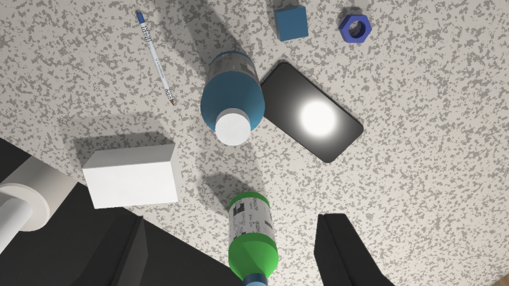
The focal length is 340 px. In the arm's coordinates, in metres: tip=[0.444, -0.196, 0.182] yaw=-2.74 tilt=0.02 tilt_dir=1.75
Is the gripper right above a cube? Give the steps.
Cube: pixel (291, 22)
Where the gripper would land: (230, 82)
Gap right in the image ≈ 0.071 m
Gap up in the image ≈ 0.042 m
Image right, in the arm's axes = (cos(yaw), sin(yaw)) = (cos(-2.74), sin(-2.74)) = (-0.920, -0.391)
Image up, in the arm's axes = (-sin(yaw), cos(yaw)) = (0.391, -0.920)
Move = gap right × image right + gap up × image up = 0.071 × (-0.920, -0.391) + 0.042 × (0.391, -0.920) = (-0.049, -0.066) m
Target = tip + move = (0.444, -0.196) + (-0.049, -0.066) = (0.395, -0.262) m
Length of the move = √((-0.049)² + (-0.066)²) = 0.082 m
Lined up (within 0.02 m)? 0.082 ≥ 0.02, so no
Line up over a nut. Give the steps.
Nut: pixel (361, 33)
Where the gripper would land: (230, 82)
Gap right in the image ≈ 0.163 m
Gap up in the image ≈ 0.026 m
Image right, in the arm's axes = (cos(yaw), sin(yaw)) = (cos(-2.74), sin(-2.74)) = (-0.920, -0.391)
Image up, in the arm's axes = (-sin(yaw), cos(yaw)) = (0.391, -0.920)
Move = gap right × image right + gap up × image up = 0.163 × (-0.920, -0.391) + 0.026 × (0.391, -0.920) = (-0.140, -0.088) m
Target = tip + move = (0.444, -0.196) + (-0.140, -0.088) = (0.304, -0.284) m
Length of the move = √((-0.140)² + (-0.088)²) = 0.165 m
Lined up already (within 0.02 m)? 0.165 ≥ 0.02, so no
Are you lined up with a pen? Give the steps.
Pen: pixel (155, 56)
Where the gripper would land: (230, 82)
Gap right in the image ≈ -0.096 m
Gap up in the image ≈ -0.001 m
Image right, in the arm's axes = (cos(yaw), sin(yaw)) = (cos(-2.74), sin(-2.74)) = (-0.920, -0.391)
Image up, in the arm's axes = (-sin(yaw), cos(yaw)) = (0.391, -0.920)
Move = gap right × image right + gap up × image up = -0.096 × (-0.920, -0.391) + (-0.001) × (0.391, -0.920) = (0.088, 0.038) m
Target = tip + move = (0.444, -0.196) + (0.088, 0.038) = (0.532, -0.158) m
Length of the move = √(0.088² + 0.038²) = 0.096 m
Lined up (within 0.02 m)? 0.096 ≥ 0.02, so no
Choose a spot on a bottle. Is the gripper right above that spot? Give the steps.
Bottle: pixel (232, 98)
Where the gripper would land: (230, 82)
Gap right in the image ≈ 0.001 m
Gap up in the image ≈ -0.009 m
Image right, in the arm's axes = (cos(yaw), sin(yaw)) = (cos(-2.74), sin(-2.74)) = (-0.920, -0.391)
Image up, in the arm's axes = (-sin(yaw), cos(yaw)) = (0.391, -0.920)
Move = gap right × image right + gap up × image up = 0.001 × (-0.920, -0.391) + (-0.009) × (0.391, -0.920) = (-0.004, 0.008) m
Target = tip + move = (0.444, -0.196) + (-0.004, 0.008) = (0.440, -0.188) m
Length of the move = √((-0.004)² + 0.008²) = 0.009 m
Lined up (within 0.02 m)? 0.009 < 0.02, so yes
